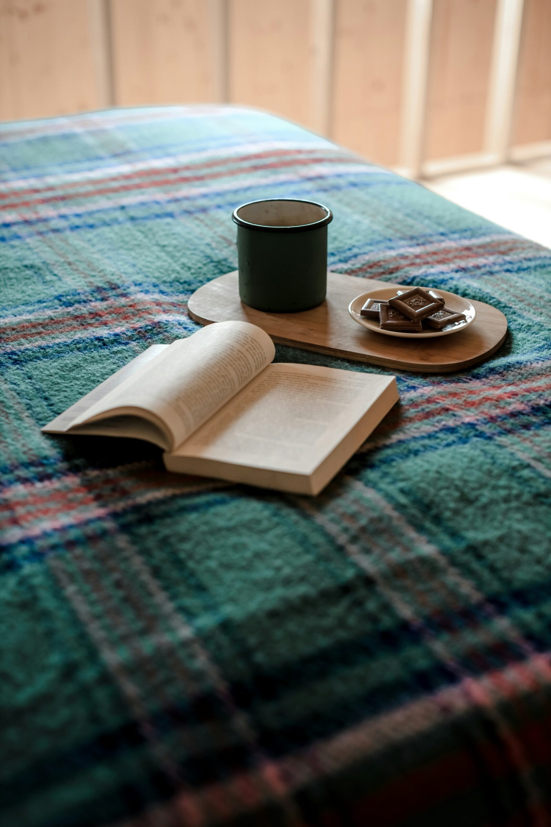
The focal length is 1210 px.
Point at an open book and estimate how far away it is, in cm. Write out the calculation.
Position in the image: (235, 408)
Edges: (42, 428), (379, 421)
Size in the image = √((379 − 42)² + (428 − 421)²) = 337 px
Real size ≈ 24.5 cm
Depth = focal length × real size ÷ size in the image = 1210 × 24.5 ÷ 337 = 88.0 cm
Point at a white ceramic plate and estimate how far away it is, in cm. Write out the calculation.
Position in the image: (424, 334)
Edges: (349, 309), (476, 314)
Size in the image = √((476 − 349)² + (314 − 309)²) = 127 px
Real size ≈ 10.9 cm
Depth = focal length × real size ÷ size in the image = 1210 × 10.9 ÷ 127 = 103.9 cm
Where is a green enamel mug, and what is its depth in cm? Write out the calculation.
Position in the image: (282, 254)
Edges: (281, 198), (283, 312)
Size in the image = √((283 − 281)² + (312 − 198)²) = 114 px
Real size ≈ 9.8 cm
Depth = focal length × real size ÷ size in the image = 1210 × 9.8 ÷ 114 = 104.0 cm
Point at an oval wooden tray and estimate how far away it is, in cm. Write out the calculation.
Position in the image: (352, 335)
Edges: (188, 303), (495, 350)
Size in the image = √((495 − 188)² + (350 − 303)²) = 311 px
Real size ≈ 26.2 cm
Depth = focal length × real size ÷ size in the image = 1210 × 26.2 ÷ 311 = 101.9 cm
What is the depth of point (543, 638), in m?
0.720
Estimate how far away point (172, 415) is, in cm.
84.9
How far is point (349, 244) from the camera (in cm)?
121.5
